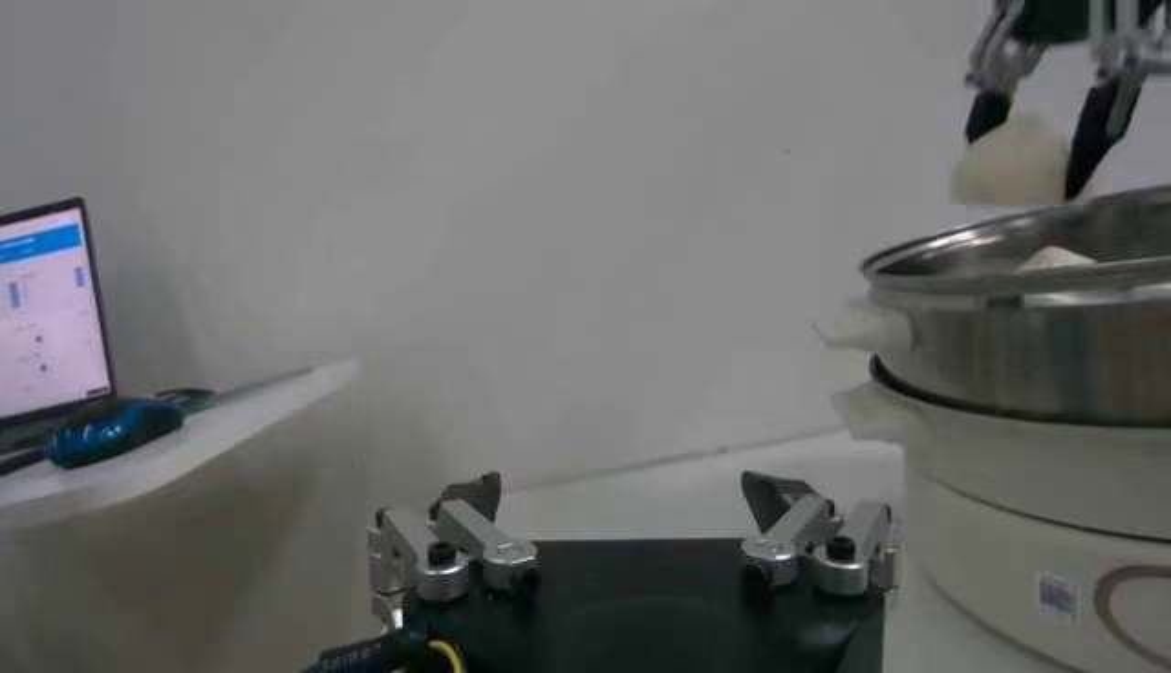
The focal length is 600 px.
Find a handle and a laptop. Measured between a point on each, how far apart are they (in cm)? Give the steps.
Handle: pixel (868, 328), depth ≈ 35.2 cm
Laptop: pixel (55, 346), depth ≈ 70.2 cm
Offset across the image ≈ 79.5 cm
Depth offset = 70.2 − 35.2 = 35.0 cm
Distance = √(offset across the image² + depth offset²) = √(79.5² + 35.0²) = 86.9 cm
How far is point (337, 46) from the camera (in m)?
0.69
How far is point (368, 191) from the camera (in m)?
0.71
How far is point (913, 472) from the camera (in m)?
0.39
